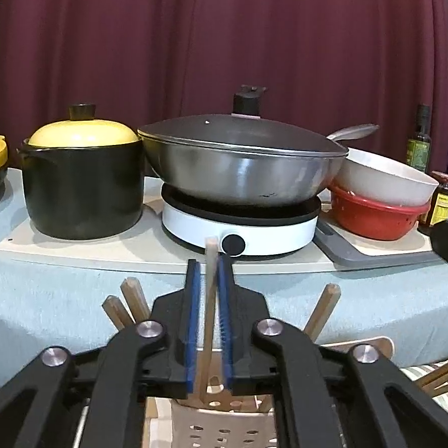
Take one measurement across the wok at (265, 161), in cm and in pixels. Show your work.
Actual span ≈ 27.7 cm
Endpoints: (145, 153), (339, 167)
Apparent span = √((339 - 145)² + (167 - 153)²) = 195 px
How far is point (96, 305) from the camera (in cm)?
35.0
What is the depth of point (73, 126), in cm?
43.9
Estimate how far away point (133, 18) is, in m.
0.732
